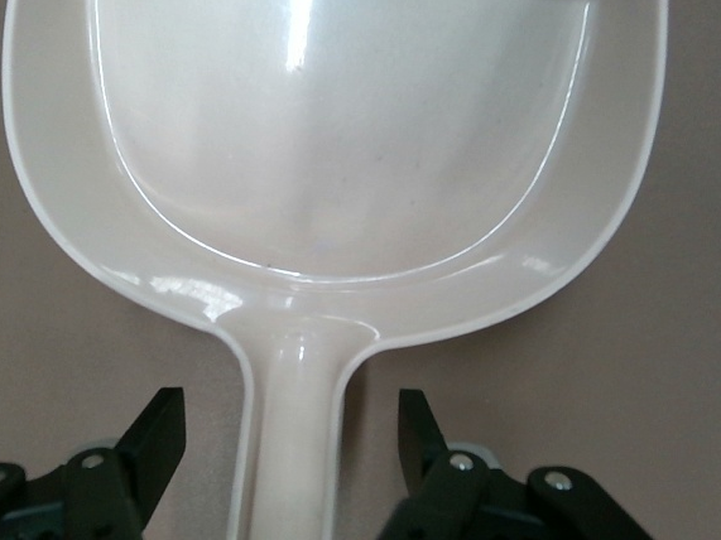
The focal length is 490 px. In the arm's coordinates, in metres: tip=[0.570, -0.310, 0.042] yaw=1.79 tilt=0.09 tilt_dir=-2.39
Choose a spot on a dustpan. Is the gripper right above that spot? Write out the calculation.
Dustpan: pixel (335, 149)
Spot straight below the gripper: (290, 427)
Error right in the picture ≈ 0.016 m
Error up in the picture ≈ 0.100 m
Picture right, in the arm's axes = (cos(yaw), sin(yaw)) = (cos(1.79), sin(1.79)) = (-0.217, 0.976)
Picture up, in the arm's axes = (-sin(yaw), cos(yaw)) = (-0.976, -0.217)
Move = error right × picture right + error up × picture up = 0.016 × (-0.217, 0.976) + 0.100 × (-0.976, -0.217) = (-0.101, -0.006) m
New position = tip + move = (0.570, -0.310) + (-0.101, -0.006) = (0.469, -0.316) m
Distance to move = √((-0.101)² + (-0.006)²) = 0.101 m
Lined up (within 0.02 m)? 0.101 ≥ 0.02, so no
